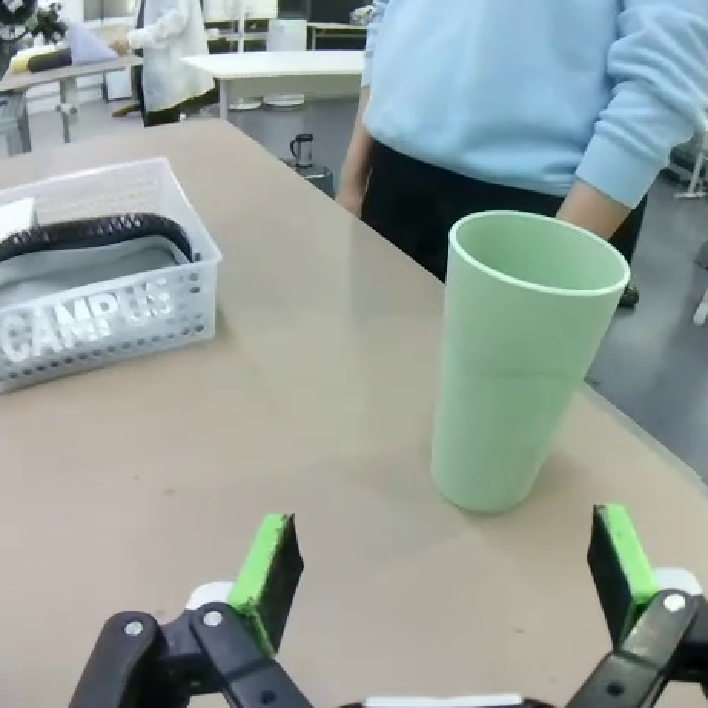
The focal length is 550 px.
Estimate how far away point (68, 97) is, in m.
1.703
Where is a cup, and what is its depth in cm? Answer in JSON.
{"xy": [521, 363], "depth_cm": 24.6}
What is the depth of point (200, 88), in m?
2.009
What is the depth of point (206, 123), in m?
0.979
